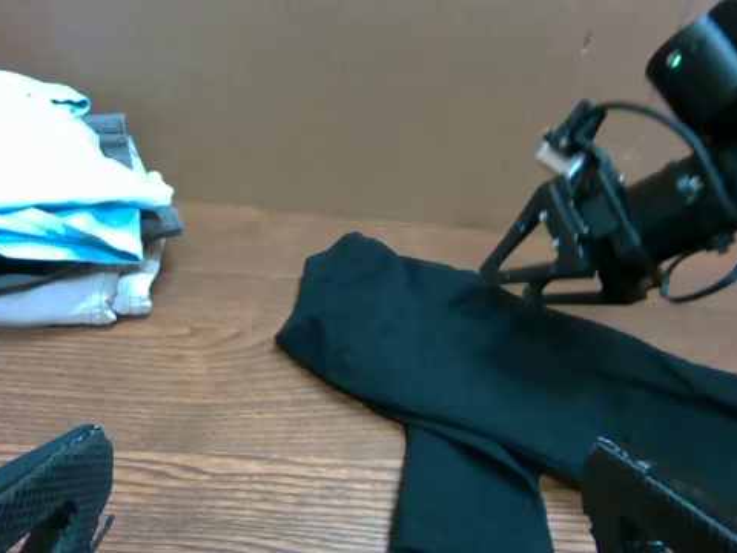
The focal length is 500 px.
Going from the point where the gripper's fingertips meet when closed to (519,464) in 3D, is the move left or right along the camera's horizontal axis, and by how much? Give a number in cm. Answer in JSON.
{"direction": "right", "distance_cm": 9.8}

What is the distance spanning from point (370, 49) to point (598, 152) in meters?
0.271

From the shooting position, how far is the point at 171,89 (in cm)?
52.6

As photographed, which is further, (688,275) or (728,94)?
(688,275)

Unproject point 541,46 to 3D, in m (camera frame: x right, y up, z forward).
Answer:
(0.182, 0.243, 0.530)

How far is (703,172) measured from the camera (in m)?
0.312

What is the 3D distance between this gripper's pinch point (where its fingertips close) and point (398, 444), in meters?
0.236

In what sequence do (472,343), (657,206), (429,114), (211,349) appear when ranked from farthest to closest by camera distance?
(429,114), (472,343), (211,349), (657,206)

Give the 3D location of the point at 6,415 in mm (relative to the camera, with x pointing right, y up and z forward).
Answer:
(-219, -84, 292)

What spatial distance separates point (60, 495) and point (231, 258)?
42.5cm

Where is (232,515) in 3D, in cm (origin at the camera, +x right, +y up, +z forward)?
(-7.2, -12.6, 26.0)

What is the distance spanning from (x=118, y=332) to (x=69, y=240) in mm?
83

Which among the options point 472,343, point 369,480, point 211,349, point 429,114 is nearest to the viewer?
point 369,480

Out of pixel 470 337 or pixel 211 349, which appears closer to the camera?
pixel 211 349

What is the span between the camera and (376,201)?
2.020 ft

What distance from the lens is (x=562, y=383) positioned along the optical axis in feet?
1.275

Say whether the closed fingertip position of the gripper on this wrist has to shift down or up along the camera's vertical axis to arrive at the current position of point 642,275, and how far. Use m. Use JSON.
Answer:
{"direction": "up", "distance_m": 0.034}

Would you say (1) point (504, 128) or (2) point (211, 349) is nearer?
(2) point (211, 349)

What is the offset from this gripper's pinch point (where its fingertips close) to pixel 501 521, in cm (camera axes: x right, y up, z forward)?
(7.7, -10.1, 18.0)

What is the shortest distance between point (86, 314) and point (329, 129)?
0.324 m

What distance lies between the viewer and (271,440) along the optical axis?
306mm

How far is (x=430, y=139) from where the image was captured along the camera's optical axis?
1.894 ft

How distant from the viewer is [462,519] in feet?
0.898

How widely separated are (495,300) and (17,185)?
38.2 centimetres

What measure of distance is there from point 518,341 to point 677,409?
125 millimetres

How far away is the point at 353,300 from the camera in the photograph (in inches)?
17.27

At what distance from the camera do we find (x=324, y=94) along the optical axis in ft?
1.772
